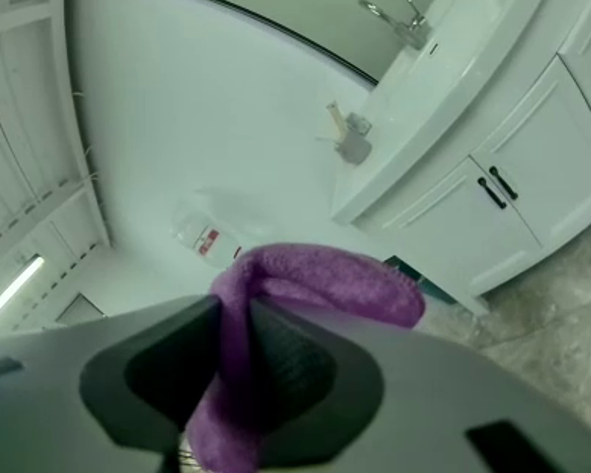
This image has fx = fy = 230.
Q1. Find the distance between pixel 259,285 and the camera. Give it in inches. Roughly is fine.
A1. 4 in

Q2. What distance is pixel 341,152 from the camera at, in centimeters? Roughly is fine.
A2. 71 cm

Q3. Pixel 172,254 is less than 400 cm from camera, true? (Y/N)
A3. Y

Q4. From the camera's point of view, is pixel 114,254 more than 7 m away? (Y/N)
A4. N

